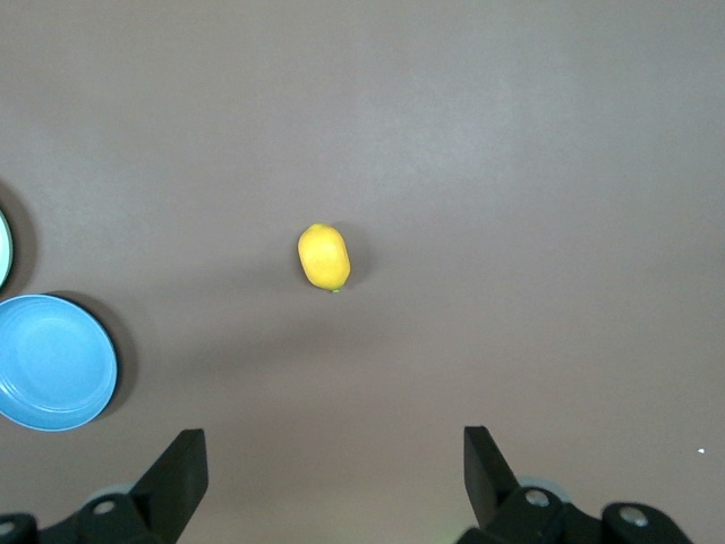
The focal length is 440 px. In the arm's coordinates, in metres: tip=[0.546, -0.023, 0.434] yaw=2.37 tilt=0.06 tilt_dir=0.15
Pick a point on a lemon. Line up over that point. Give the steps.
Lemon: at (321, 246)
Spot straight below the gripper: (365, 266)
Offset right in the picture ≈ -0.052 m
Offset up in the picture ≈ 0.033 m
Picture right, in the arm's axes = (cos(yaw), sin(yaw)) = (cos(2.37), sin(2.37)) = (-0.717, 0.697)
Picture up, in the arm's axes = (-sin(yaw), cos(yaw)) = (-0.697, -0.717)
Move = offset right · picture right + offset up · picture up = -0.052 · (-0.717, 0.697) + 0.033 · (-0.697, -0.717) = (0.014, -0.060) m
Target = tip + move = (0.546, -0.023) + (0.014, -0.060) = (0.560, -0.083) m
Length of the move = √(0.014² + (-0.060)²) = 0.062 m
Lined up to begin with (within 0.02 m)? 0.062 ≥ 0.02, so no
